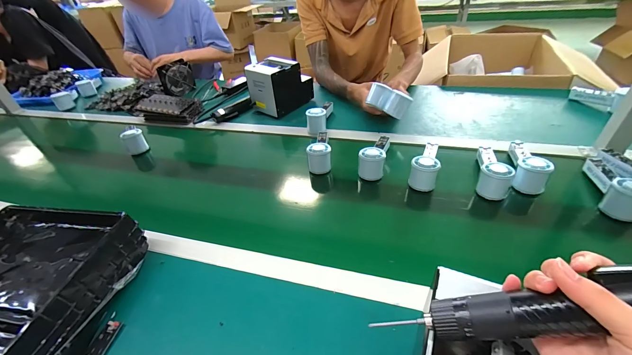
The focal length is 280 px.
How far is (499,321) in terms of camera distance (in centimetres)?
22.5

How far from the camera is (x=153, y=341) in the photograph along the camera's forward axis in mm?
416

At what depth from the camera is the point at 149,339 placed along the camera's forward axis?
0.420 meters

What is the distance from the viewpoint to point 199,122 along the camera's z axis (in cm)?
93.0

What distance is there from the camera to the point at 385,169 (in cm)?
84.6

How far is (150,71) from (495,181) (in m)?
1.327

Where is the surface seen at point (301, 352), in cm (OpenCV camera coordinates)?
(-2.0, 23.8, 38.6)

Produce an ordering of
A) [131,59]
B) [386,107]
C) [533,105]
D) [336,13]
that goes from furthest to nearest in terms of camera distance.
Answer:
[131,59] > [336,13] > [533,105] > [386,107]

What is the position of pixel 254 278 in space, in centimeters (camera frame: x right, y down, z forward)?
(-10.9, 17.8, 49.9)

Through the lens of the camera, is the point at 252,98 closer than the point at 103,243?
No

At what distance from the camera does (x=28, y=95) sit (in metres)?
1.214

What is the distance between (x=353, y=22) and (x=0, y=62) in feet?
5.455

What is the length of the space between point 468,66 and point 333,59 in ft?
2.155

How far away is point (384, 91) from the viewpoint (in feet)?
2.432

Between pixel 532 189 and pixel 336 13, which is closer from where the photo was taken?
pixel 532 189

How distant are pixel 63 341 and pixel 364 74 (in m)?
1.154

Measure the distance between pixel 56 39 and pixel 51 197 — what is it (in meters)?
0.846

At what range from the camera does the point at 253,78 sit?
0.890 metres

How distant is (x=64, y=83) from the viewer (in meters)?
1.226

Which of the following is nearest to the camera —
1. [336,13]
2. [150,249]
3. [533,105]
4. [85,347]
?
[85,347]

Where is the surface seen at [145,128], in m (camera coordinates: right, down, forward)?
(-0.619, -0.178, 1.032)

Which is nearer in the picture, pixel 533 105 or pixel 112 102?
pixel 533 105

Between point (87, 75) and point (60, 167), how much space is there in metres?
0.447
